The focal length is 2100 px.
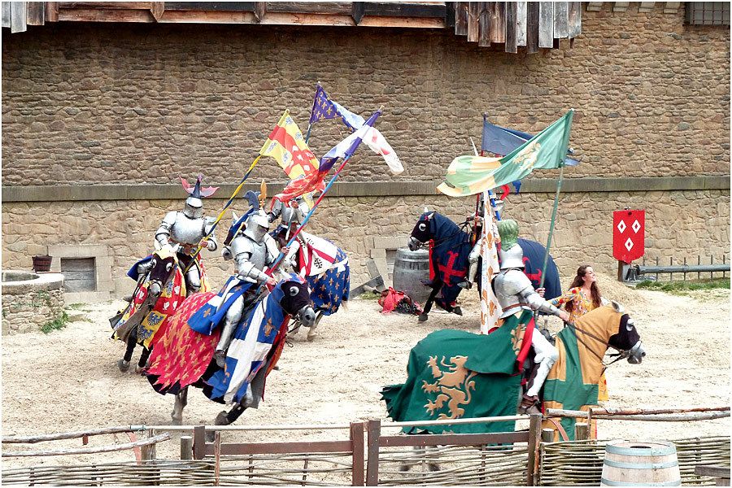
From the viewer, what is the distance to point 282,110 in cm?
2962

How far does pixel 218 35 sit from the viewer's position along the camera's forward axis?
29.0 metres

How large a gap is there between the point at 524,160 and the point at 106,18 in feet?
44.2

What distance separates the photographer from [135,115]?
28812mm

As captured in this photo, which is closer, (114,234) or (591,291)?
(591,291)

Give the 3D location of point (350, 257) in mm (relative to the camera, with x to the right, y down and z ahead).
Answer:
(-229, 194, 30344)

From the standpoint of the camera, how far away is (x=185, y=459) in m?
11.0

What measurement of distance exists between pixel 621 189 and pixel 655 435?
16.8 metres

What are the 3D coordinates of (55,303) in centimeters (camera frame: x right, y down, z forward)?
(-367, 71, 2486)

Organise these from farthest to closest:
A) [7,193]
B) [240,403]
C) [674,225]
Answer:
[674,225]
[7,193]
[240,403]

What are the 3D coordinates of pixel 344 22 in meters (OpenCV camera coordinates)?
(-0.30, -3.07, 29.11)

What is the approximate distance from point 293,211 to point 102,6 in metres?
6.29

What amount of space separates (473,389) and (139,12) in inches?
596

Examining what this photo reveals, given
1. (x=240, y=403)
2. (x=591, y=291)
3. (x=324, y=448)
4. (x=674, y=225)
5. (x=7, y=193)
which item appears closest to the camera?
(x=324, y=448)

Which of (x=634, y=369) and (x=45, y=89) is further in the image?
(x=45, y=89)

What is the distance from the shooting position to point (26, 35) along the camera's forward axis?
91.5 feet

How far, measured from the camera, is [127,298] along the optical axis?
800 inches

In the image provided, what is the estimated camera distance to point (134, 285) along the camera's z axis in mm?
29125

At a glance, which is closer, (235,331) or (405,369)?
(235,331)

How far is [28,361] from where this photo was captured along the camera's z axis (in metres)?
21.5

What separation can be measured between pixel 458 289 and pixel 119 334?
5.93m

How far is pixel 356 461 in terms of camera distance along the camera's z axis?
36.7ft

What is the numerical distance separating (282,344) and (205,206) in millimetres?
13980
